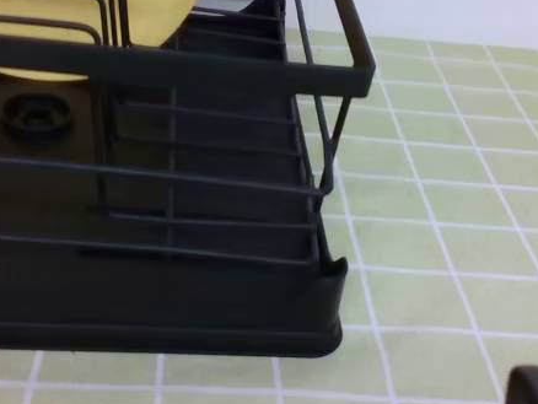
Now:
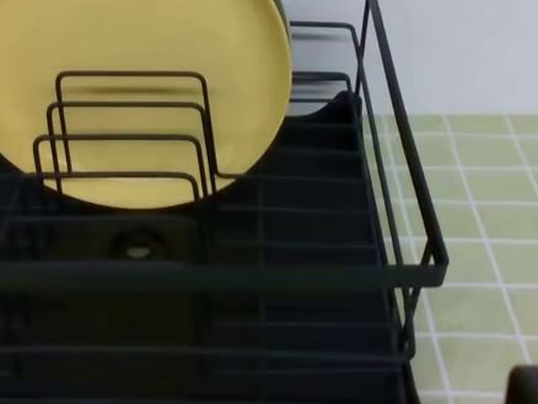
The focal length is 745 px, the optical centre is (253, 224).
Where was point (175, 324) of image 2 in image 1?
[72, 185]
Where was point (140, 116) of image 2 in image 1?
out of view
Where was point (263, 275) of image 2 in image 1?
[173, 55]
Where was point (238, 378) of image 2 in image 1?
[140, 236]
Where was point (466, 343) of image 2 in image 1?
[380, 225]
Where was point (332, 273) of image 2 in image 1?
[250, 59]
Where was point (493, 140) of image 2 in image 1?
[413, 60]
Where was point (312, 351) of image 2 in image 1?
[221, 218]
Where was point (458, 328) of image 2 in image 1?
[373, 213]
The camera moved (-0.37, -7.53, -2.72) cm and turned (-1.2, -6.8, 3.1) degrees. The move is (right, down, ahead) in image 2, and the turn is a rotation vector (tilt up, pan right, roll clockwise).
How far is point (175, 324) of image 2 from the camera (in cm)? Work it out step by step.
Same point in image 1: (72, 185)
Lens distortion: small
Corrected for the turn = (72, 185) rotated by (1.2, 6.8, -3.1) degrees = (161, 178)
Parallax in y = 178 - 324 = -146 px
Pixels from centre = 178 - 224 = -46 px
Depth = (focal length * move down - pixels from centre * move ahead) / parallax = (745 * (-7.53) - (-46) * (-2.72)) / (-146) = (-5609.85 - 125.12) / (-146) = -5734.97 / (-146) = 39.3 cm
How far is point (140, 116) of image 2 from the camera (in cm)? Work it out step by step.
Same point in image 1: out of view, so can't triangulate
Depth by eye: about 44.1 cm
